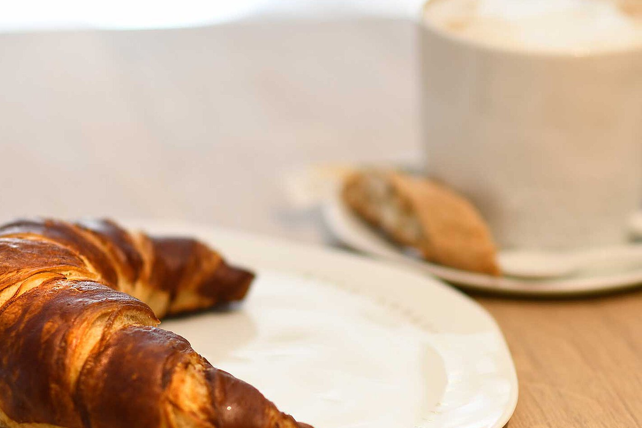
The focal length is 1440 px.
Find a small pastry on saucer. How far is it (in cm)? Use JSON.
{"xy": [422, 217], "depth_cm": 54.7}
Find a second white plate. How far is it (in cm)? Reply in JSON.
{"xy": [278, 339], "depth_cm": 48.1}
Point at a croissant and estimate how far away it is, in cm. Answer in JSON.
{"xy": [93, 344], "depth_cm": 40.9}
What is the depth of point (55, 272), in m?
0.436
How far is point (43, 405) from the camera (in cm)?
40.3
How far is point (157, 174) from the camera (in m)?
0.650
